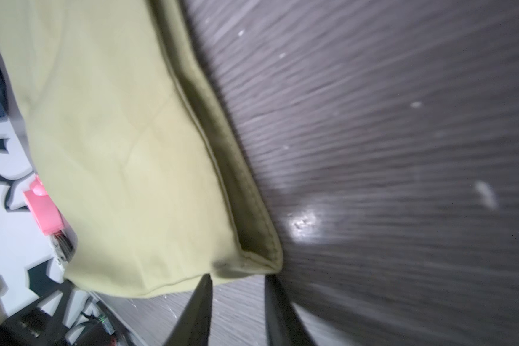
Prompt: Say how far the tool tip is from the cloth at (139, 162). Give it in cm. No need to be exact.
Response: 8 cm

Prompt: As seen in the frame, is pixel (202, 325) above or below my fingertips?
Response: below

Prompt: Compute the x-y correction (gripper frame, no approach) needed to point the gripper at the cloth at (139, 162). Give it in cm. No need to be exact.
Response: left: 5 cm, up: 4 cm

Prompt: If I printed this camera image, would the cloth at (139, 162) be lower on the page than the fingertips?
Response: no

